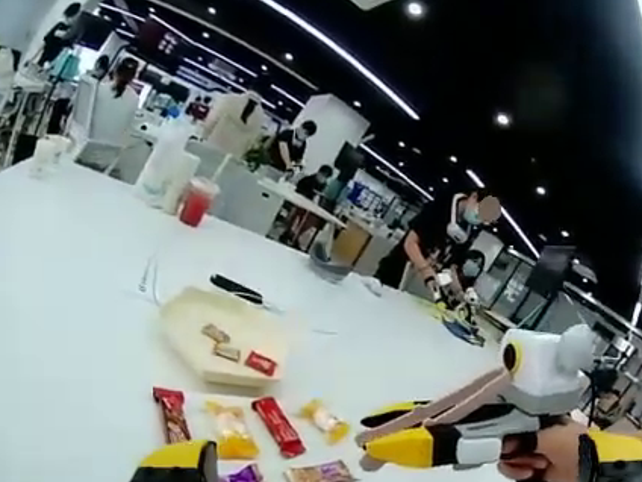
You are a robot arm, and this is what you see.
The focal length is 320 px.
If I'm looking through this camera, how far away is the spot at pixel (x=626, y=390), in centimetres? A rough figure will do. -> 337 cm
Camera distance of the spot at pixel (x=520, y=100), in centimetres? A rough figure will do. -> 283 cm
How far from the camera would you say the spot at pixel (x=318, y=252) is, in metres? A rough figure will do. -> 1.15 m
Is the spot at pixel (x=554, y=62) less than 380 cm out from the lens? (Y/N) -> Y
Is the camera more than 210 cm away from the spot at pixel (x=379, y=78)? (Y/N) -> Y
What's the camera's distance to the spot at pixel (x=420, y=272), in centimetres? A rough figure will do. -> 163 cm
